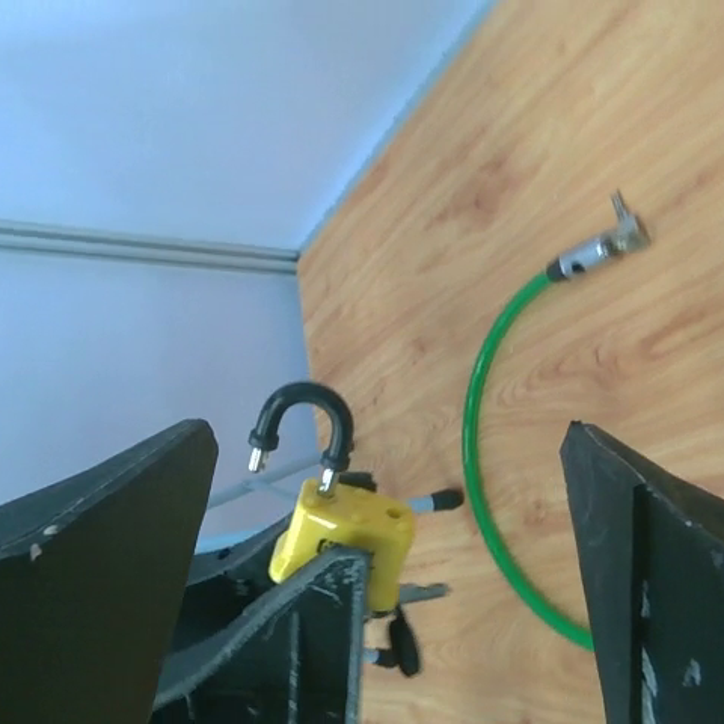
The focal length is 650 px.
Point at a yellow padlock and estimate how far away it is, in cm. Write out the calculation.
Location: (361, 519)
Opposite edges: (291, 526), (403, 560)
Apparent span = sqrt((403 - 291)^2 + (560 - 526)^2) = 117 px
Physical span ≈ 4.2 cm
Distance = focal length * physical span / apparent span = 650 * 4.2 / 117 = 23.3 cm
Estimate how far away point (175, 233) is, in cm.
89.6
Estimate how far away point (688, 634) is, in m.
0.079
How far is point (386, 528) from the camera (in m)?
0.228
